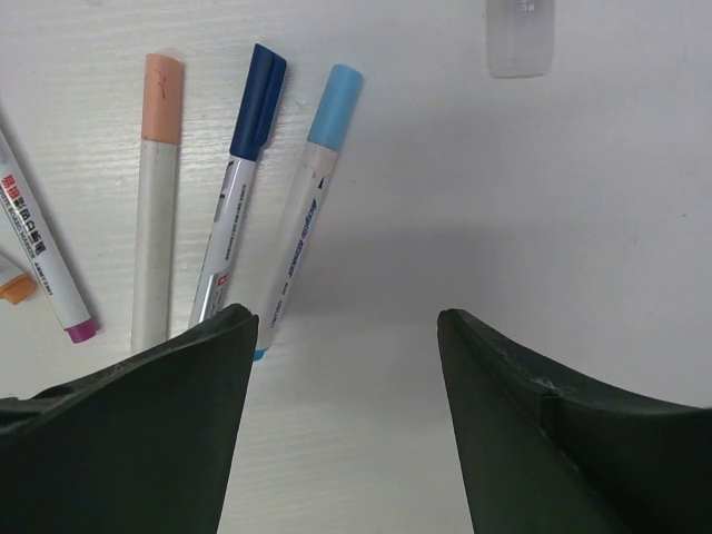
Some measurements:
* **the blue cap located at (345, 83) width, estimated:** 0.013 m.
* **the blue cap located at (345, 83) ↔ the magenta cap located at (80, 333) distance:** 0.144 m.
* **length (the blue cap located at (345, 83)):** 0.030 m.
